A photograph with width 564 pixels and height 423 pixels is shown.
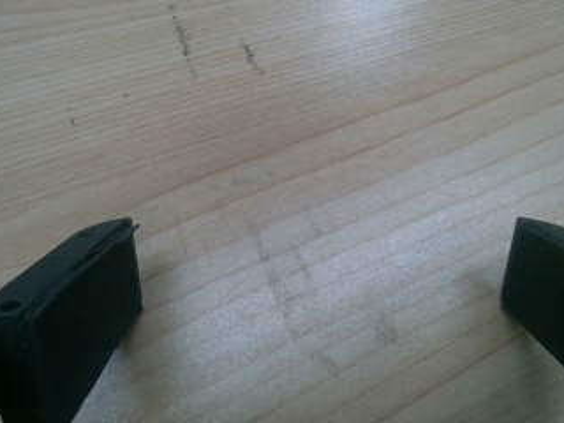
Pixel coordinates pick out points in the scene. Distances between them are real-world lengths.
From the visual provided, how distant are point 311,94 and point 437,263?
67 millimetres

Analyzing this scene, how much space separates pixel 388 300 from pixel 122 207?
0.078 metres

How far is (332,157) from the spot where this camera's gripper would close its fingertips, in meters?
0.025

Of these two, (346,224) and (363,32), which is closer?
(346,224)

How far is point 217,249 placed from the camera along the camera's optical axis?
104 mm

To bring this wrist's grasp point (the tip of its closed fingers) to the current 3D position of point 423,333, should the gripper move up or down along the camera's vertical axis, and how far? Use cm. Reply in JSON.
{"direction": "down", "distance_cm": 2.3}

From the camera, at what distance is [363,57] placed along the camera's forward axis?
13.6cm

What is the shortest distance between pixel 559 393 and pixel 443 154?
0.068m

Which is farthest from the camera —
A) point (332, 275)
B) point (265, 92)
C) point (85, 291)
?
point (265, 92)

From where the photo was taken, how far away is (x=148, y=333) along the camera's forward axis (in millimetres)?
95

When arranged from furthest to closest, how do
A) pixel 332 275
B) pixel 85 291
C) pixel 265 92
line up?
pixel 265 92 > pixel 332 275 > pixel 85 291

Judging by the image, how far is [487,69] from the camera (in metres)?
0.133

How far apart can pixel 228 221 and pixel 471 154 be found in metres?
0.077

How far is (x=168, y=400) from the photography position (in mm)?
88

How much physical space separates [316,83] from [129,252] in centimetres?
8.4

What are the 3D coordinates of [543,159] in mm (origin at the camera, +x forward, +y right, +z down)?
(117, 80, -16)

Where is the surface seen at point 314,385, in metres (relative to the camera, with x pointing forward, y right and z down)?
(0.089, 0.008, 0.041)

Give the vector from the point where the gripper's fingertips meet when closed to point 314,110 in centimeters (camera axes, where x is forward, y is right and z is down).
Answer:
(1.2, 0.2, -4.1)

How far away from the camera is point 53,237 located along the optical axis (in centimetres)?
10.6

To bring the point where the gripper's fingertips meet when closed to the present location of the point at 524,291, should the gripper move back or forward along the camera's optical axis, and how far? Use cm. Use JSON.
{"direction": "back", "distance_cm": 3.8}

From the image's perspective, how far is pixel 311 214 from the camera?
10.9 centimetres

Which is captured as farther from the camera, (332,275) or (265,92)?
(265,92)

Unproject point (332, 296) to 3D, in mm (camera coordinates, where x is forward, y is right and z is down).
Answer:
(99, 13, 22)

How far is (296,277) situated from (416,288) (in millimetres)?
31

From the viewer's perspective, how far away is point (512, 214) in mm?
109

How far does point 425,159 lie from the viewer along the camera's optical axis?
0.117 metres

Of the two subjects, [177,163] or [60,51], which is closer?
[177,163]
